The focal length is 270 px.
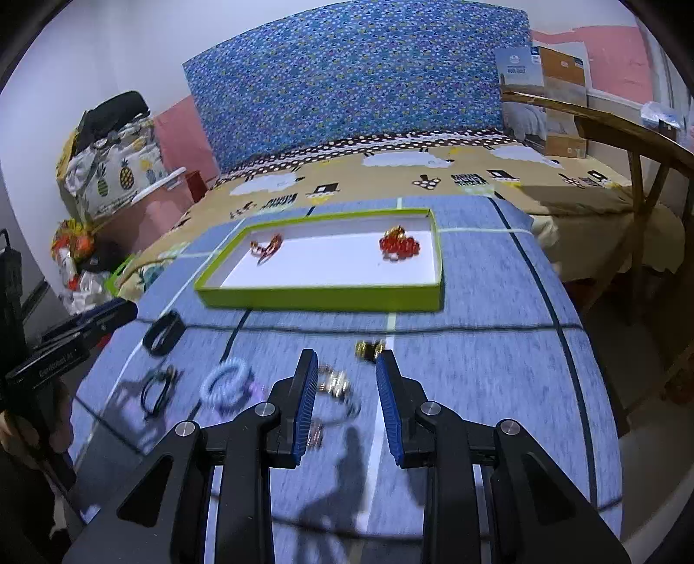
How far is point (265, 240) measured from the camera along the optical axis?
402 millimetres

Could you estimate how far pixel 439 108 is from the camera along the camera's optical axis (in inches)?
42.79

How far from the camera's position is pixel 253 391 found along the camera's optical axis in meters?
0.20

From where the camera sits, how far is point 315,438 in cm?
16.1

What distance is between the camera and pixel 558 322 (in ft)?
0.60

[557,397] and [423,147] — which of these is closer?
[557,397]

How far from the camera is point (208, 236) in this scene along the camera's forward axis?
0.50 meters

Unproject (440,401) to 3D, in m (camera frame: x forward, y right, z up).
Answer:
(0.167, 0.067, -0.077)

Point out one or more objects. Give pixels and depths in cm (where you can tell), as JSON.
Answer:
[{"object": "black cord", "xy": [477, 329]}, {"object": "black band", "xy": [162, 334]}, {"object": "lilac coil tie", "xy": [226, 384]}, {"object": "green-rimmed white tray", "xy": [321, 300], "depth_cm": 24.9}]

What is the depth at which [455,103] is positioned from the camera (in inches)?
41.32

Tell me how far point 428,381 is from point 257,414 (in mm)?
143

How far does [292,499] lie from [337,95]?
1.49m

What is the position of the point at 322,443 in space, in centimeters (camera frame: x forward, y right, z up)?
(16.1, -1.6, -10.3)

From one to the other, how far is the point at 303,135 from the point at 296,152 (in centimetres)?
11.0

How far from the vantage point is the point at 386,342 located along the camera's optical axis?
0.712 ft

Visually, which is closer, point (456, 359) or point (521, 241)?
point (456, 359)

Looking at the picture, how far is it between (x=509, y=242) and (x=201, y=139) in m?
1.67

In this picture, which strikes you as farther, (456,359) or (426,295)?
(426,295)
